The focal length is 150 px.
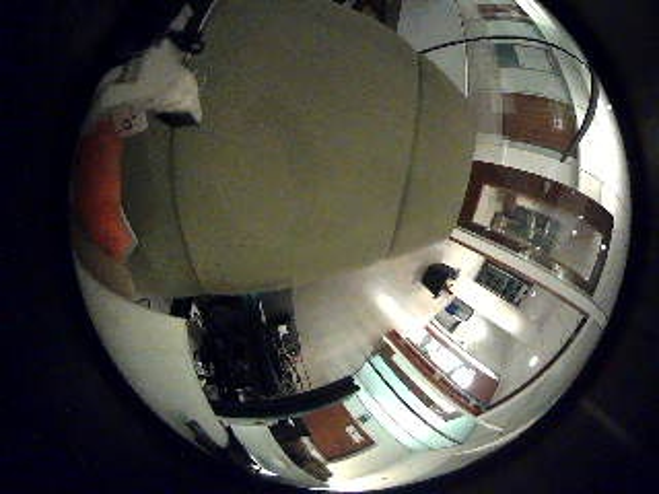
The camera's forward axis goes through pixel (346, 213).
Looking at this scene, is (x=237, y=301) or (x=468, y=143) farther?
(x=468, y=143)

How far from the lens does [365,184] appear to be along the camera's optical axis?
1.222 feet

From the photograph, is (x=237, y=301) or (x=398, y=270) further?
(x=398, y=270)

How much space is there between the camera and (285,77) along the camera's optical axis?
0.680 ft

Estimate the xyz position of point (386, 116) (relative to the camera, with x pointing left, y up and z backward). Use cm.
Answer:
(-9.4, 23.0, -33.6)

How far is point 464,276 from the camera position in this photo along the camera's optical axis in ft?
10.97

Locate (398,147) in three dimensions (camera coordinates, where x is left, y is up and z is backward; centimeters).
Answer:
(-13.6, 16.9, -38.6)

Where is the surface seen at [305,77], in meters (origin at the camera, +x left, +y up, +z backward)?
(0.079, 0.248, -0.224)

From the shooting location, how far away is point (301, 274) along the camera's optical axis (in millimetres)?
369

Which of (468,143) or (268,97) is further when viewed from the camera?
(468,143)

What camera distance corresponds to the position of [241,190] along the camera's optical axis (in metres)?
0.24

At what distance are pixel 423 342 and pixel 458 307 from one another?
183.2 cm

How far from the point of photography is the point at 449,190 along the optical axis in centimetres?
61.6

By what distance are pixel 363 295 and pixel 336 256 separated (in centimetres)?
116.1

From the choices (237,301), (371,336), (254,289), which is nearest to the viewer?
(254,289)

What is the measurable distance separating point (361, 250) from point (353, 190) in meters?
0.19

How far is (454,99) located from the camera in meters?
0.45

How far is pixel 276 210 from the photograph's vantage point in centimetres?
28.7

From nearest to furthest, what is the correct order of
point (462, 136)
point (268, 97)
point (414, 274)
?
1. point (268, 97)
2. point (462, 136)
3. point (414, 274)

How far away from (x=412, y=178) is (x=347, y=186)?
0.775ft

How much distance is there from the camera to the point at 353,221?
0.39m

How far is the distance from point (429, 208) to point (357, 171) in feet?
1.24

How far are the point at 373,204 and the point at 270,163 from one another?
269mm
